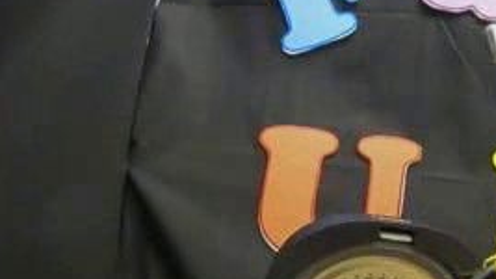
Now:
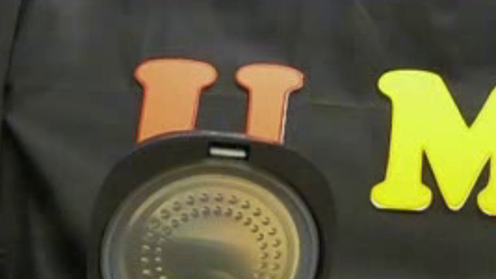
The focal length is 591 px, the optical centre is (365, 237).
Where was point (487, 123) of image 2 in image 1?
out of view
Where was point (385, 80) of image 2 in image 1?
out of view
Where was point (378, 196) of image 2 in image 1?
[490, 265]
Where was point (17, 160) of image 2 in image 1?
[139, 214]
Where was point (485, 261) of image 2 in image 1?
out of view
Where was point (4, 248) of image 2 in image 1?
out of view
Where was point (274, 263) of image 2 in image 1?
out of view
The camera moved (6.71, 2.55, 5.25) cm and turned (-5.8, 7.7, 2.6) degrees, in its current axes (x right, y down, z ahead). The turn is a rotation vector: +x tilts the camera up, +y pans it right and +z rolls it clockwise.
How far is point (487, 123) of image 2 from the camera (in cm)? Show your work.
In image 1: out of view, so can't triangulate
Depth: about 110.2 cm
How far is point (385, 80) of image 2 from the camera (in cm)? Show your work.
In image 1: out of view, so can't triangulate
Depth: about 108.9 cm
